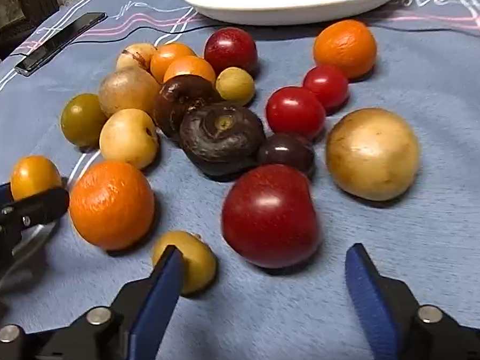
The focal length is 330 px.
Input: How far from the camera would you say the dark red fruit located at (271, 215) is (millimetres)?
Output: Around 117 millimetres
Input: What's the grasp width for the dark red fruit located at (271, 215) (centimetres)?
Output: Around 3.8 centimetres
